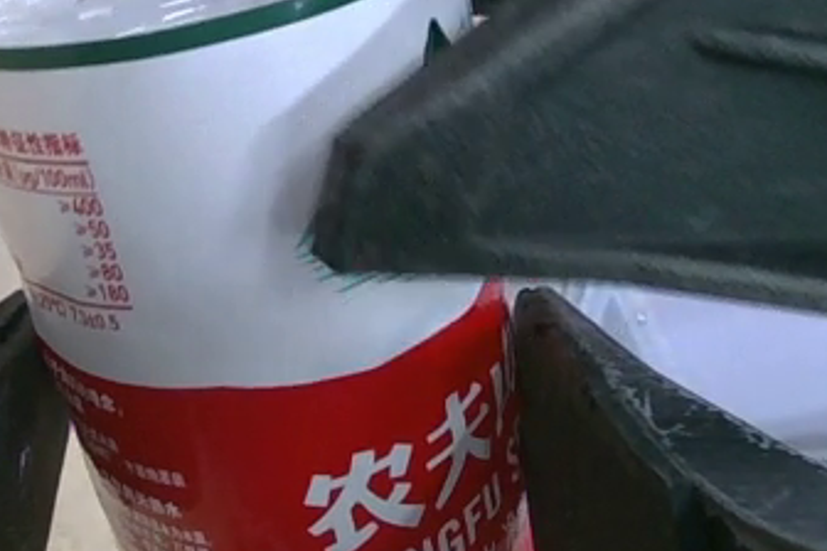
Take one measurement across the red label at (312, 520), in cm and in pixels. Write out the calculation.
True size ≈ 4.8 cm
Edge pixels: (123, 549), (520, 489)
Apparent size = √((520 - 123)² + (549 - 489)²) = 402 px
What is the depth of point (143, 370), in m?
0.108
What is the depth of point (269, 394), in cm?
10.7
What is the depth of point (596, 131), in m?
0.090
